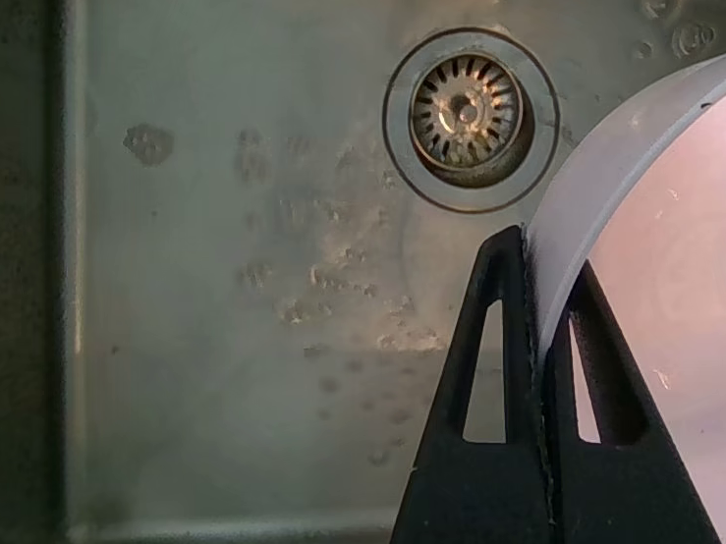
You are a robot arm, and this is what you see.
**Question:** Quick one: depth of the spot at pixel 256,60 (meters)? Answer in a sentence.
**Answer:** The camera is separated from the spot at pixel 256,60 by 0.387 m.

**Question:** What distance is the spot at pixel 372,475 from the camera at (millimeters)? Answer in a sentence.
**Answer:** The spot at pixel 372,475 appears at a camera distance of 422 mm.

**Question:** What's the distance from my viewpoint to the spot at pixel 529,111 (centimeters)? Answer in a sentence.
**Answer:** The depth of the spot at pixel 529,111 is 40.5 cm.

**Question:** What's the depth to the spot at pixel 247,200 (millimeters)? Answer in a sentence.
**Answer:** The spot at pixel 247,200 is at a depth of 397 mm.

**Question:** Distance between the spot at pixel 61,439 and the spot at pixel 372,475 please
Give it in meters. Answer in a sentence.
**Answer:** The direct distance between the spot at pixel 61,439 and the spot at pixel 372,475 works out to 0.188 m.

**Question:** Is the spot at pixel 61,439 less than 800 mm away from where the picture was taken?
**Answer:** yes

